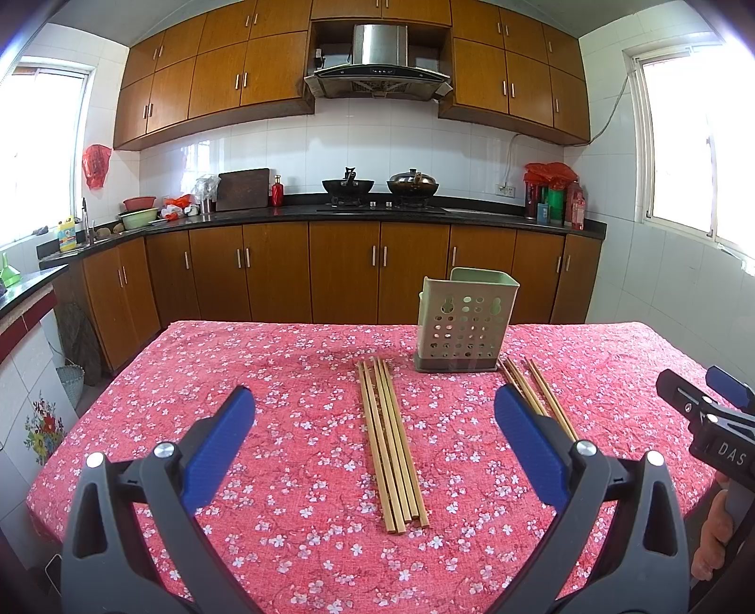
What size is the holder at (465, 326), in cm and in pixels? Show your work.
Actual size ~ 15.9 cm
Opposite edges: (462, 372), (471, 267)
Apparent size = sqrt((471 - 462)**2 + (372 - 267)**2) = 105 px
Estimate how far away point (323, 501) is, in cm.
21.9
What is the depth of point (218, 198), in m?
1.832
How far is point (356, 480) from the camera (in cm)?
24.5
